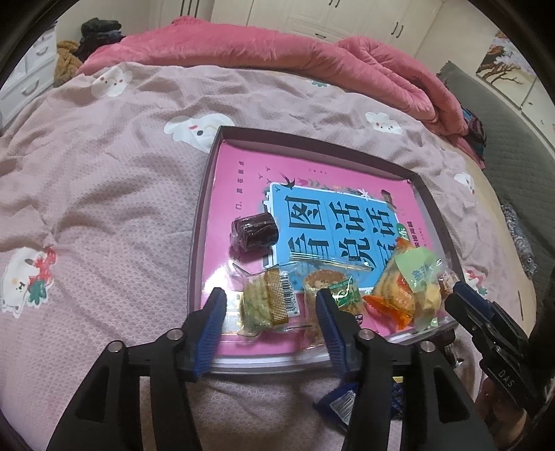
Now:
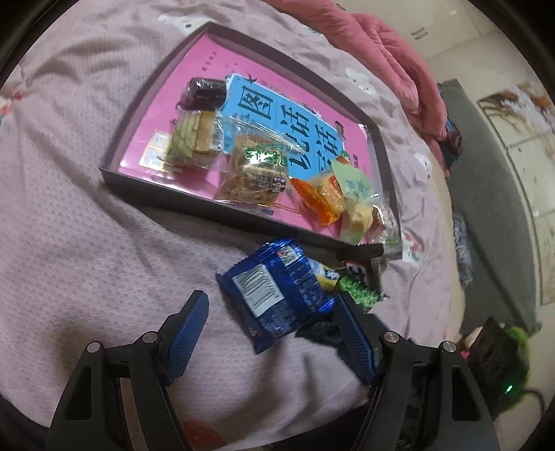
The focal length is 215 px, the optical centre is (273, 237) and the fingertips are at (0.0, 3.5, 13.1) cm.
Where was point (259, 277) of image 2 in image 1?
[352, 403]
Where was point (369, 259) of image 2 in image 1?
[444, 346]
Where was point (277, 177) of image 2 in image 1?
[355, 315]
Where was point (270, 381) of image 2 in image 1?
out of view
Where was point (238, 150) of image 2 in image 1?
[310, 293]
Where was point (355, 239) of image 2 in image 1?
[428, 321]
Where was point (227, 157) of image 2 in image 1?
[300, 297]
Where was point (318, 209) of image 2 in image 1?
[392, 314]
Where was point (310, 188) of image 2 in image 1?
[382, 300]
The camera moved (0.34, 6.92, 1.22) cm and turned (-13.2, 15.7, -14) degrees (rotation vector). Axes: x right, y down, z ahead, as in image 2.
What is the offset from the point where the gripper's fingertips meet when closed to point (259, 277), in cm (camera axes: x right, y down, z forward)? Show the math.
Match in image 1: (352, 403)
Lens distortion: too large to triangulate
Depth ≈ 13.0 cm
Right of the camera = (x − centre x) × depth ÷ focal length = (259 − 273) × 13.0 ÷ 215 = -0.8 cm
Down from the camera = (y − centre y) × depth ÷ focal length = (277 − 237) × 13.0 ÷ 215 = 2.4 cm
Offset = (right, down, depth) − fingertips = (-0.8, 2.4, 13.0) − (0.0, 3.5, 13.1) = (-0.8, -1.1, -0.1) cm
Would closing now pinch that exact spot? maybe
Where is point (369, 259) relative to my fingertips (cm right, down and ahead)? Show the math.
Match in image 1: (444, 346)
Lens distortion: too large to triangulate
Depth ≈ 16.0 cm
Right of the camera ≈ 7.7 cm
Down from the camera ≈ 1.7 cm
Offset = (right, down, depth) − fingertips = (7.7, 1.7, 16.0) − (0.0, 3.5, 13.1) = (7.7, -1.8, 2.9) cm
Would closing now pinch that exact spot? no
